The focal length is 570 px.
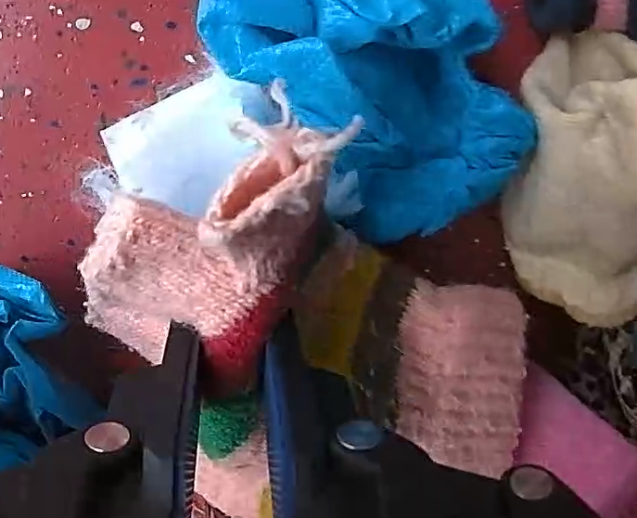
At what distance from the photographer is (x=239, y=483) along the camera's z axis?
0.124m

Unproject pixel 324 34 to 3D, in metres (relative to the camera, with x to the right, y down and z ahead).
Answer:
(0.002, -0.037, 0.089)

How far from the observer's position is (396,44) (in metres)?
0.093

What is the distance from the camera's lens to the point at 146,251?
0.327ft

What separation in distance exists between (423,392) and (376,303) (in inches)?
1.03

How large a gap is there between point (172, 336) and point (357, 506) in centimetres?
4.7

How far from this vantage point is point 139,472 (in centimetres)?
7.4

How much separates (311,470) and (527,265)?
0.093 metres

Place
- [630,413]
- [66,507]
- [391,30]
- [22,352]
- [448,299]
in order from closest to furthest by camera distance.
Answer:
[66,507]
[391,30]
[22,352]
[448,299]
[630,413]

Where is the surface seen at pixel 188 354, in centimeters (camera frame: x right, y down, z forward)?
(-2.2, 1.7, 9.8)

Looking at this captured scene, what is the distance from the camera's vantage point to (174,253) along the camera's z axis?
0.101 m

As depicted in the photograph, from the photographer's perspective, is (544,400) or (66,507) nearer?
(66,507)

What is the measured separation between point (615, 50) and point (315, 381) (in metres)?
0.101

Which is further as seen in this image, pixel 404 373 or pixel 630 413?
pixel 630 413

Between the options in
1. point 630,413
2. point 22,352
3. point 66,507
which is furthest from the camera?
point 630,413

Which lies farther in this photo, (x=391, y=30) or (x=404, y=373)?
(x=404, y=373)

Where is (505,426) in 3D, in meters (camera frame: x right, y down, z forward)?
(0.050, 0.044, 0.141)

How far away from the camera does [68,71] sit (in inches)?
5.26

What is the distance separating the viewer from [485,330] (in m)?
0.145

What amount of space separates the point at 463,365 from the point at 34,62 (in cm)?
13.6

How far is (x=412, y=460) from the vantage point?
7.9 centimetres

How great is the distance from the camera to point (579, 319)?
5.71 inches

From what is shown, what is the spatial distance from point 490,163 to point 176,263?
0.068 m
